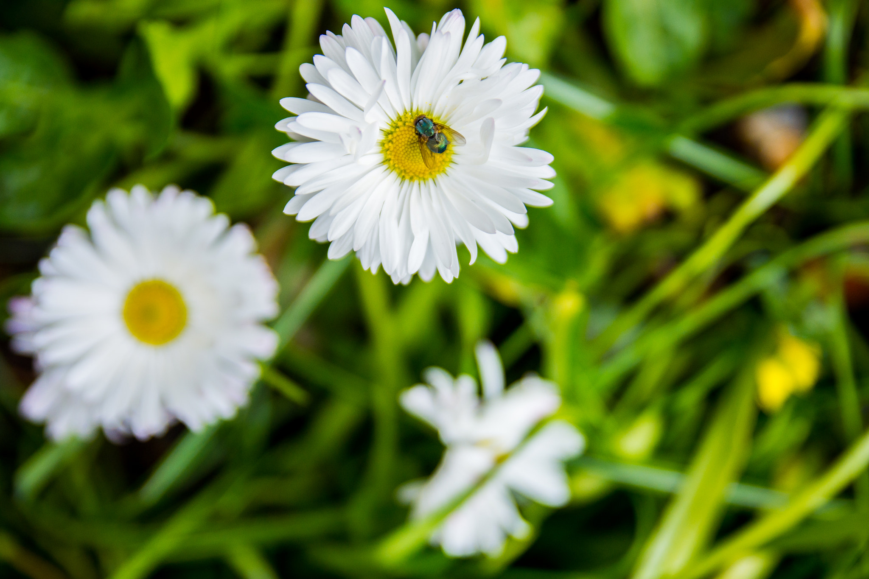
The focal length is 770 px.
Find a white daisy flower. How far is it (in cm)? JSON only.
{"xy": [390, 155], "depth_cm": 7.0}
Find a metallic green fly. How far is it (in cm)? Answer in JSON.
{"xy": [435, 138], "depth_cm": 6.8}
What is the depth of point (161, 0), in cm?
9.4
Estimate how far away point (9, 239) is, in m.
0.107
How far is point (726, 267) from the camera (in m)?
0.109
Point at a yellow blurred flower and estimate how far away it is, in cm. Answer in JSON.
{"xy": [646, 195], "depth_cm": 10.5}
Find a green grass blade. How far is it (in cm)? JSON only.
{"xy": [731, 227], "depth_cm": 9.7}
